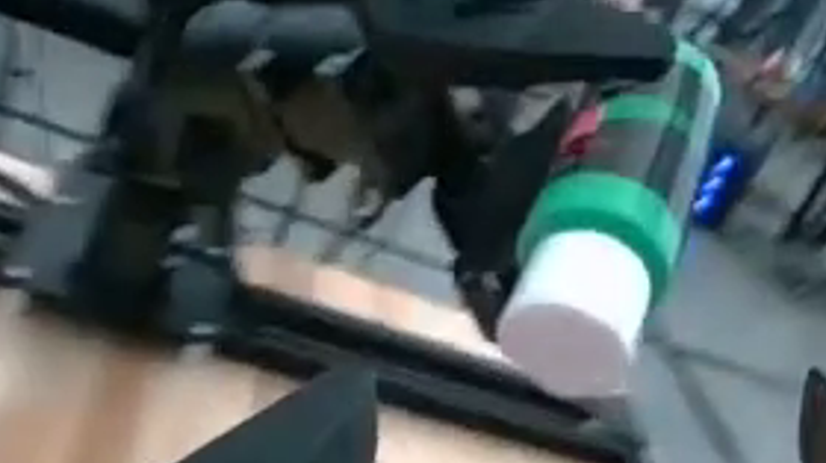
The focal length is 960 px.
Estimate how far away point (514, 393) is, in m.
0.700
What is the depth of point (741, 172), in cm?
525.0
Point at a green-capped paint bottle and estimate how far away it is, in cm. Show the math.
Location: (603, 234)
Endpoints: (548, 186), (683, 244)
Span in the image = √((683 − 548)² + (244 − 186)²) = 147 px
Actual span ≈ 3.1 cm
Depth = focal length × actual span ÷ span in the image = 960 × 3.1 ÷ 147 = 20.2 cm
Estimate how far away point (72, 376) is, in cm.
52.1
